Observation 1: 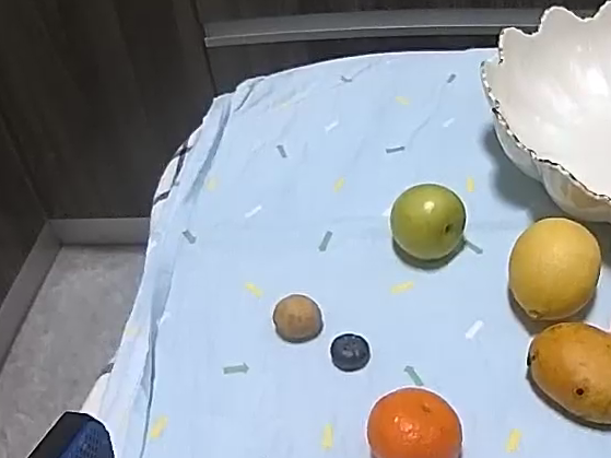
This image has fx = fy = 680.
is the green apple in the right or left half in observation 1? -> Right
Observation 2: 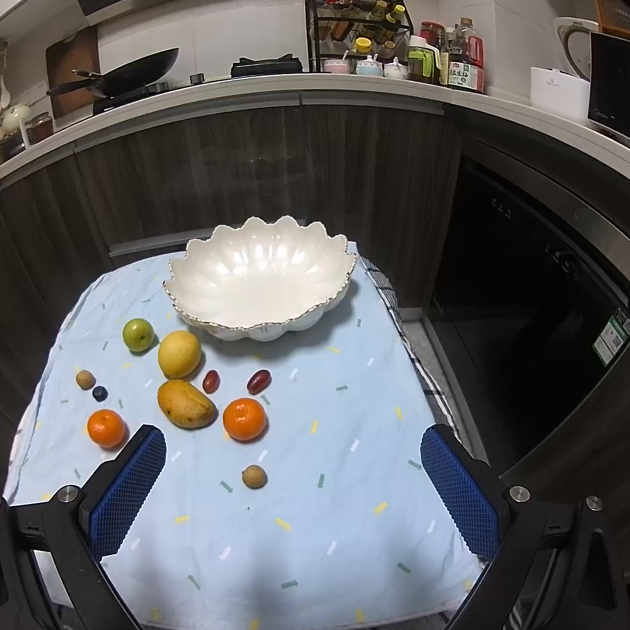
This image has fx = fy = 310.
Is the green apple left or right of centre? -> Left
